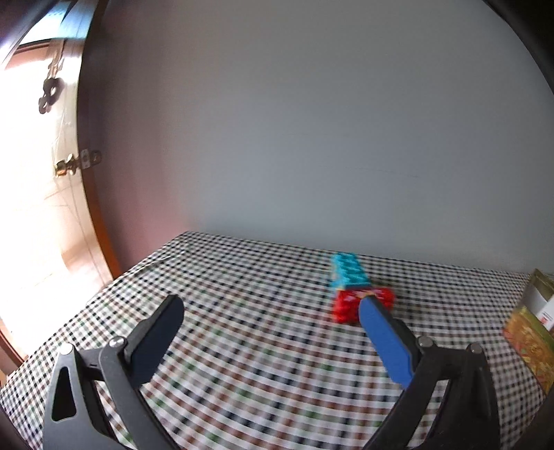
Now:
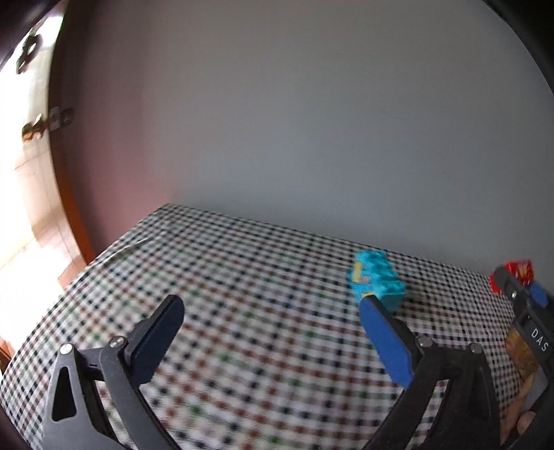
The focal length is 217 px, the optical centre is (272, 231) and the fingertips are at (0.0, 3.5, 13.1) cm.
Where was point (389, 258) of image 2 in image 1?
[372, 262]
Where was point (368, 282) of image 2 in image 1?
[337, 278]
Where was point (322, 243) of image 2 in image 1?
[311, 254]
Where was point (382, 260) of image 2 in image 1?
[352, 259]
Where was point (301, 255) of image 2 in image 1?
[291, 264]
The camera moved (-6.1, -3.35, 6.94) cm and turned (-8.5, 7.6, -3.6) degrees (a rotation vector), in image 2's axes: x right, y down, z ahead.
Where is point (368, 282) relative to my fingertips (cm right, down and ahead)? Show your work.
Match in image 1: (337, 278)
Lens distortion: too large to triangulate
Depth by eye ≈ 21.8 cm
Right of the camera ≈ 10.6 cm
Down from the camera ≈ 5.6 cm
Offset = (right, down, depth) - fingertips = (10.6, 5.6, 21.8) - (0.0, 3.5, 13.1) = (10.6, 2.1, 8.7) cm
If I closed now, would that point be between the fingertips? no
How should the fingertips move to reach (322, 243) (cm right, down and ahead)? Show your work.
Match in image 1: (311, 254)
Lens distortion: small
Without the rotation = (311, 254) rotated by (8.5, -7.6, 3.6) degrees = (281, 223)
Disparity in x = 281 - 322 = -41 px
Pixels from centre = 281 - 272 = 9 px
Depth = (focal length * move right - pixels from centre * move ahead) / disparity = (217 * (-6.1) - 9 * 6.94) / (-41) = (-1323.7 - 62.46) / (-41) = -1386.16 / (-41) = 33.8 cm
Right of the camera ≈ 8.0 cm
Down from the camera ≈ 1.9 cm
Offset = (right, down, depth) - fingertips = (8.0, 1.9, 33.8) - (0.0, 3.5, 13.1) = (8.0, -1.6, 20.7) cm
If I closed now, would that point be between the fingertips? no
